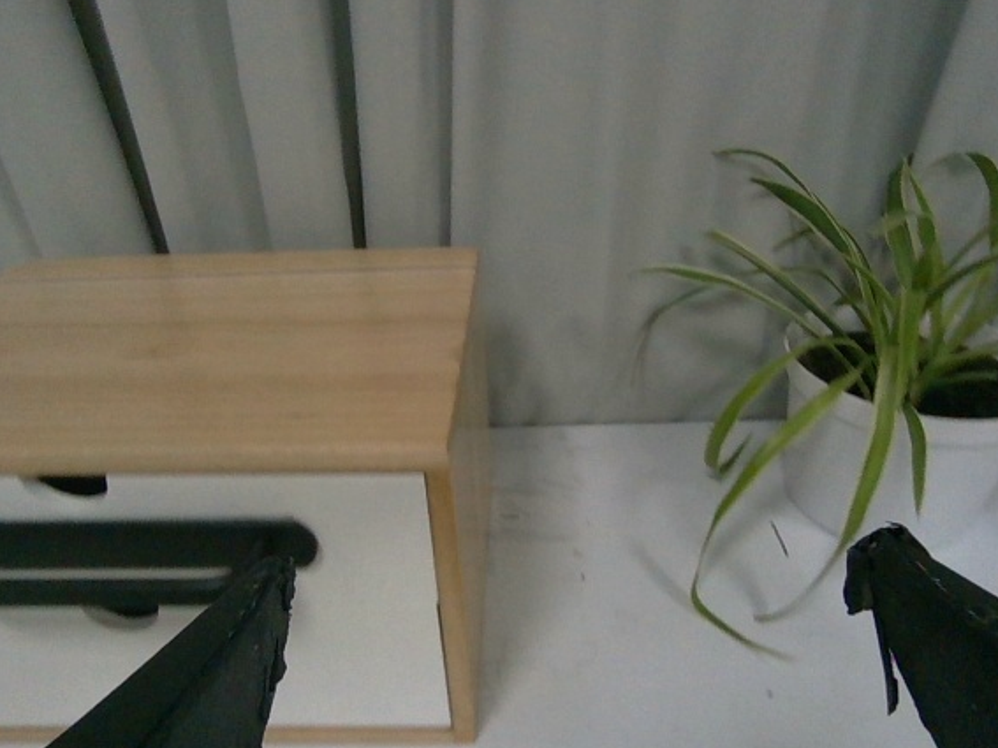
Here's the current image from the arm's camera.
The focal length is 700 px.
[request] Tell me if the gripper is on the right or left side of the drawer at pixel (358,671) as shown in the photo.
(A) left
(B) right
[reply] B
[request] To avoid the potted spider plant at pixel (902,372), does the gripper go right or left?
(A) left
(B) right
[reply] A
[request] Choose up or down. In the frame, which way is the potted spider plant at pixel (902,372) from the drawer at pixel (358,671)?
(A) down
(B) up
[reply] B
